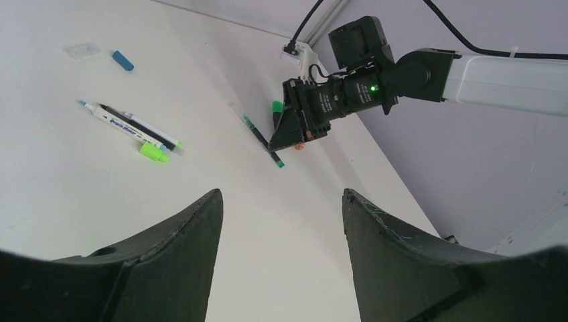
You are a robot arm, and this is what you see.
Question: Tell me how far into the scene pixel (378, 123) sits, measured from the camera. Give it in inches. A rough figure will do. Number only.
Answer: 33

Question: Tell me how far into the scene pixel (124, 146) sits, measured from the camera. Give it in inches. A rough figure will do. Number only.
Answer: 14

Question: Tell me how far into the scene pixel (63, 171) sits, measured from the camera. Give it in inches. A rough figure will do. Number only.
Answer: 12

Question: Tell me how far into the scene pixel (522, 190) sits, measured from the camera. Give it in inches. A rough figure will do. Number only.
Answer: 26

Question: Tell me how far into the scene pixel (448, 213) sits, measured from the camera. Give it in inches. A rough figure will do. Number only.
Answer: 30

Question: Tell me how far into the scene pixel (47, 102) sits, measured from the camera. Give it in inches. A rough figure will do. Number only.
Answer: 13

